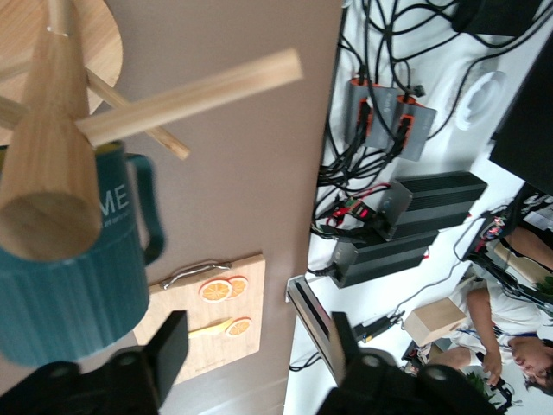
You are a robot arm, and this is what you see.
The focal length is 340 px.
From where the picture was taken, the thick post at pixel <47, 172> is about 9 cm away.
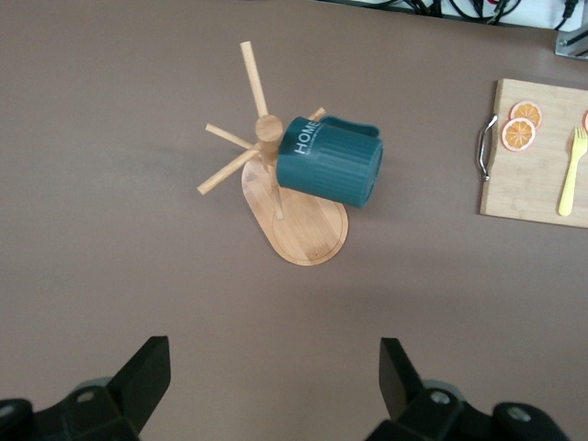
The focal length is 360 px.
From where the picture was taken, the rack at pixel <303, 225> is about 60 cm away.
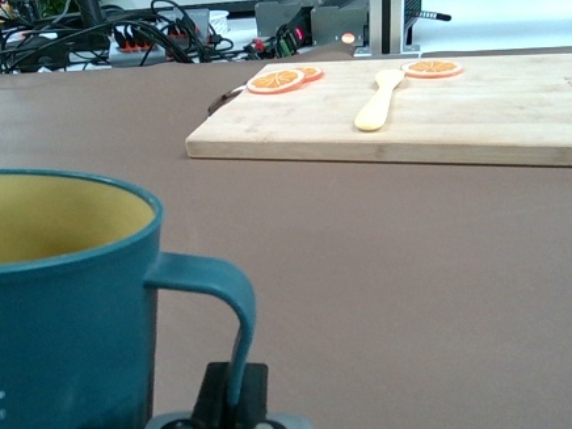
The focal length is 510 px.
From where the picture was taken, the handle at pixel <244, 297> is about 13 cm away.
